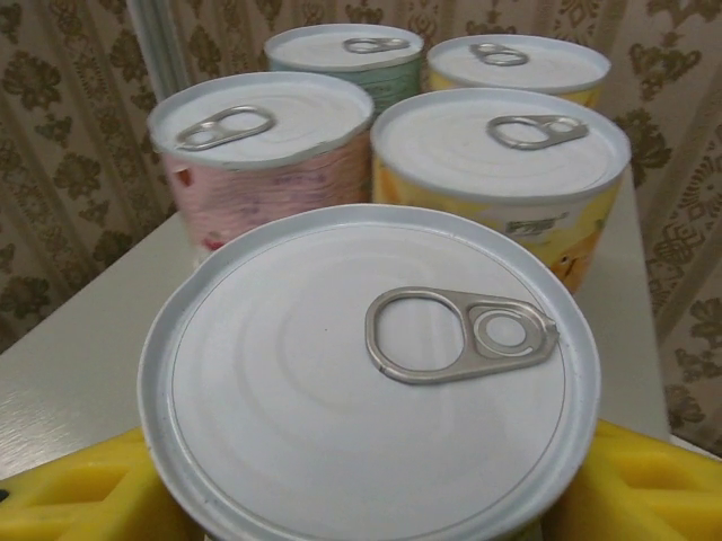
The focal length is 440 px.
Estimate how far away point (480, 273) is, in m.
0.084
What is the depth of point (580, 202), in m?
0.114
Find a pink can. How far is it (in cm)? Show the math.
Position in the image: (260, 149)
Opposite edges: (168, 179), (371, 114)
Size in the image = sqrt((371 - 168)**2 + (179 - 114)**2) = 213 px
Real size ~ 6.8 cm
Depth = focal length * real size / size in the image = 440 * 6.8 / 213 = 14.0 cm
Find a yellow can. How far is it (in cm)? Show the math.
Position in the image: (560, 68)
Opposite edges: (427, 56), (604, 76)
Size in the image = sqrt((604 - 427)**2 + (76 - 56)**2) = 178 px
Real size ~ 7.2 cm
Depth = focal length * real size / size in the image = 440 * 7.2 / 178 = 17.8 cm
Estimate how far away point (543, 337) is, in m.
0.071
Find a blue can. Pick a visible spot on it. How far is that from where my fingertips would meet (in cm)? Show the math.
Where the fingertips would meet: at (369, 437), depth ~ 9.3 cm
Blue can: at (375, 56), depth ~ 19.8 cm
Forward = object depth - fingertip depth = 19.8 - 9.3 = 10.5 cm
Right of the fingertips ~ 0.4 cm
Down from the fingertips ~ -13.2 cm
Total distance = sqrt(forward**2 + right**2 + down**2) = sqrt(10.5**2 + 0.4**2 + (-13.2)**2) = 16.9 cm
